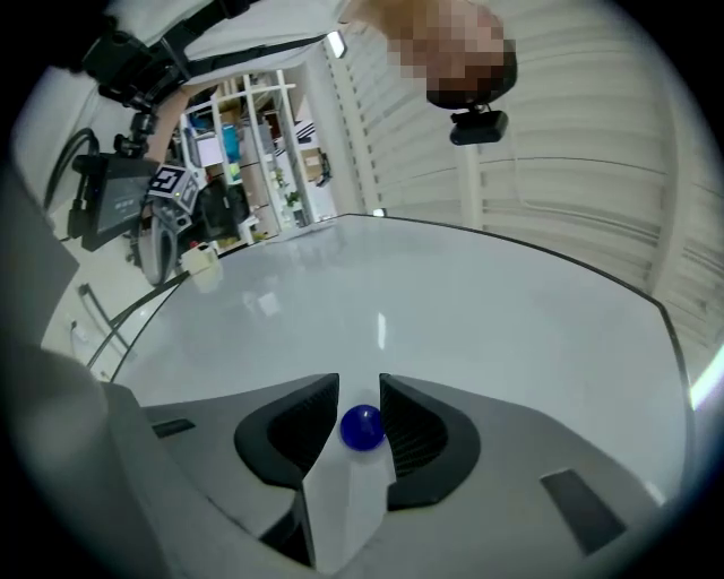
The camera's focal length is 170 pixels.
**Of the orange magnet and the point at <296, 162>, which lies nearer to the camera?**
Not found

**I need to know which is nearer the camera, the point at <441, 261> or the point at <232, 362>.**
The point at <232, 362>

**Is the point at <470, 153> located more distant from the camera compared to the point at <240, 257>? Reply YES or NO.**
YES

